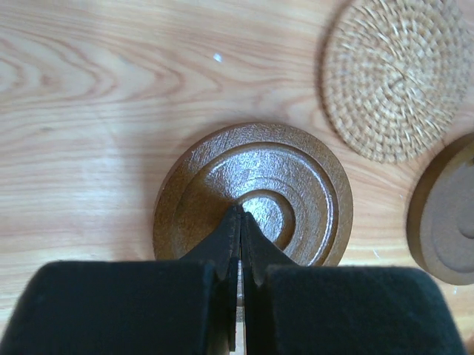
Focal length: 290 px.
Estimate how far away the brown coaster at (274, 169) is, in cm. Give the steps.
Physical span ≈ 10.1 cm
Edge pixels: (162, 188), (351, 197)
Span in pixels = √((351 - 162)² + (197 - 188)²) = 189 px
Distance = focal length × physical span / span in pixels = 290 × 10.1 / 189 = 15.5 cm
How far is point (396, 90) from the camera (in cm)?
16.0
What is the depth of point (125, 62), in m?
0.13
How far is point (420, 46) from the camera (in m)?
0.16
